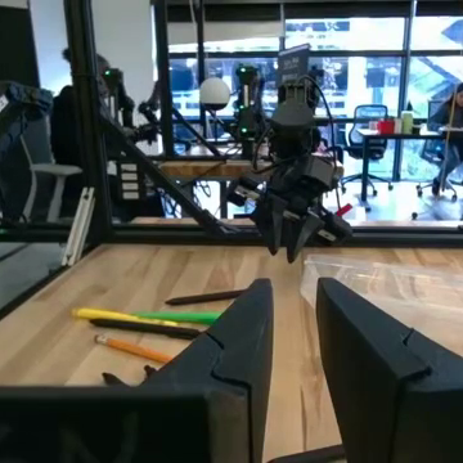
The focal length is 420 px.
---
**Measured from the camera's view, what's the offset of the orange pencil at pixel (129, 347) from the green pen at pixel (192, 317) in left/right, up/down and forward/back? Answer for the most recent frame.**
left: 5.9 cm, then down: 2.2 cm, then back: 5.8 cm

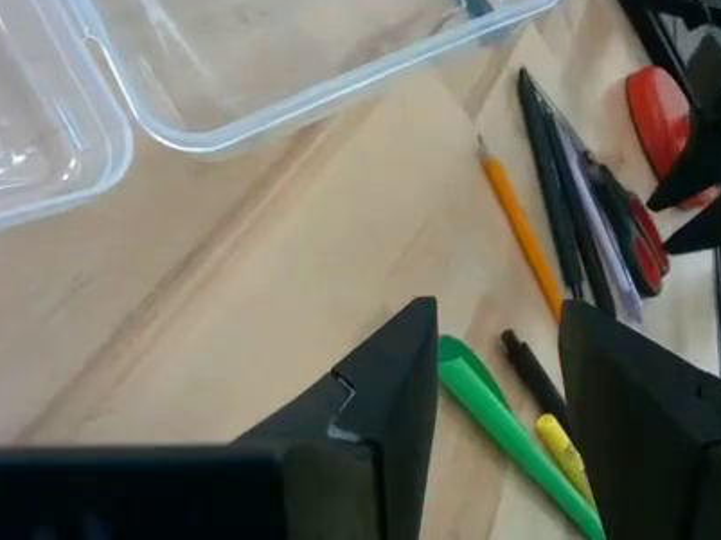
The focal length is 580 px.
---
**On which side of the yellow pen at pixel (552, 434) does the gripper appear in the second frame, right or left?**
left

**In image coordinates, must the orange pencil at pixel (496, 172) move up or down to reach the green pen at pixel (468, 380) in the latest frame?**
down

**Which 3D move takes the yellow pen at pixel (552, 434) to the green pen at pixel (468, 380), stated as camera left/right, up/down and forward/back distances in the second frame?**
left: 3.9 cm, then up: 3.5 cm, then back: 4.0 cm

